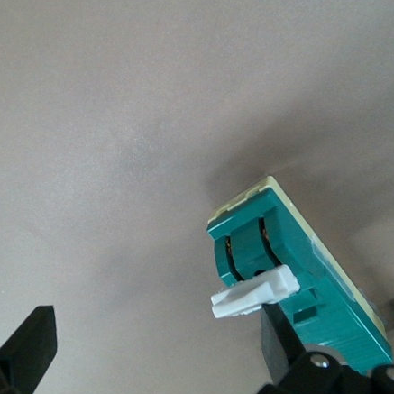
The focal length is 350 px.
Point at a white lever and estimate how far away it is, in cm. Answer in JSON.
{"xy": [253, 293], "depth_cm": 15.4}
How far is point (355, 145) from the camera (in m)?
0.180
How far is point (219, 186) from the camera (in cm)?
21.1
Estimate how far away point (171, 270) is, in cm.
24.6
